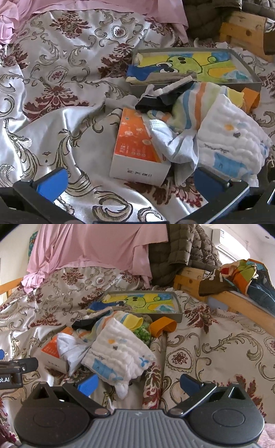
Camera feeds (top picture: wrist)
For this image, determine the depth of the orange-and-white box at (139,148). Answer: As far as I can tell, the orange-and-white box at (139,148) is 26 centimeters from the camera.
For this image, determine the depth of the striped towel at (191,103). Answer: The distance from the camera to the striped towel at (191,103) is 33 centimeters.
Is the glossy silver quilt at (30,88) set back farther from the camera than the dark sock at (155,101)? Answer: yep
